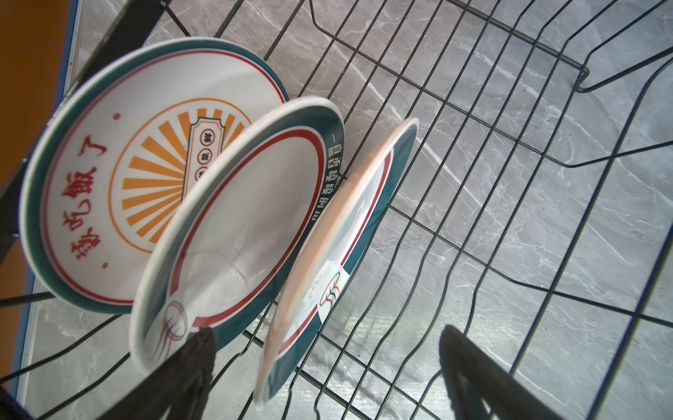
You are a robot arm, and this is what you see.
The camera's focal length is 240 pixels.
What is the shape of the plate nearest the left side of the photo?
The plate is round.
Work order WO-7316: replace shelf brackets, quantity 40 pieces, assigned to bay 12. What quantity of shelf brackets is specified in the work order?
40 pieces
For this image, is the spot at pixel (224,319) less than 30 centimetres away from the camera?
yes
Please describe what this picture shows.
The picture shows decorated plates with green rims standing in a black wire rack above a grey marbled surface, with two dark gripper fingers at the lower edge.
For this image, determine the depth of the spot at pixel (90,265).
12.3 centimetres
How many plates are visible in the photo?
Three plates.
